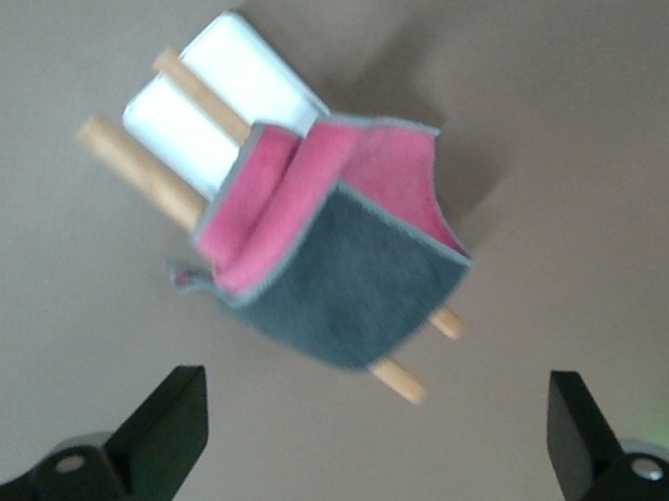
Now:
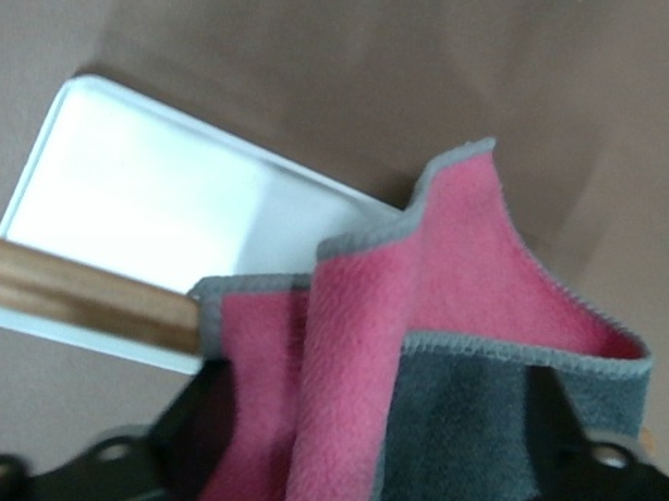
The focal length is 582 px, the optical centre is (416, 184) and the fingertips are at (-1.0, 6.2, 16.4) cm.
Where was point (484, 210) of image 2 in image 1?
[416, 162]
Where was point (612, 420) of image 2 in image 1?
[433, 277]
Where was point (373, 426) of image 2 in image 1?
[314, 202]
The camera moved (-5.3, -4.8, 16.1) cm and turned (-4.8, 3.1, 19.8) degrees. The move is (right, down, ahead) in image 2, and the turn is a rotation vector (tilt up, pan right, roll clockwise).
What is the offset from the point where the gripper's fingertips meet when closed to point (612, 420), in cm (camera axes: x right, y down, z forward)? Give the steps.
In image 1: (433, 277)
Lens distortion: small
With the camera's turn undone = (433, 277) rotated by (4.8, -3.1, -19.8) degrees = (424, 223)
Disparity in y = 223 - 420 = -197 px
Pixels from centre = 223 - 184 = 39 px
Depth = (focal length × move down - pixels from centre × move ahead) / disparity = (582 × (-4.8) - 39 × 16.1) / (-197) = (-2793.6 - 627.9) / (-197) = -3421.5 / (-197) = 17.4 cm
Right of the camera = (x - centre x) × depth / focal length = (612 - 416) × 17.4 / 582 = 5.9 cm
Down from the camera = (y - centre y) × depth / focal length = (420 - 184) × 17.4 / 582 = 7.1 cm
Offset = (right, down, depth) - fingertips = (5.9, 7.1, 17.4) - (-1.0, 6.2, 16.4) = (6.9, 0.9, 1.0) cm
Between the fingers? no
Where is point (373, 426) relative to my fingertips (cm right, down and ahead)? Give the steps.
In image 1: (314, 202)
Lens distortion: small
With the camera's turn undone = (314, 202) rotated by (4.8, -3.1, -19.8) degrees = (286, 193)
Disparity in y = 193 - 426 = -233 px
Pixels from centre = 193 - 184 = 9 px
Depth = (focal length × move down - pixels from centre × move ahead) / disparity = (582 × (-4.8) - 9 × 16.1) / (-233) = (-2793.6 - 144.9) / (-233) = -2938.5 / (-233) = 12.6 cm
Right of the camera = (x - centre x) × depth / focal length = (373 - 416) × 12.6 / 582 = -0.9 cm
Down from the camera = (y - centre y) × depth / focal length = (426 - 184) × 12.6 / 582 = 5.2 cm
Offset = (right, down, depth) - fingertips = (-0.9, 5.2, 12.6) - (-1.0, 6.2, 16.4) = (0.1, -1.0, -3.8) cm
Between the fingers? maybe
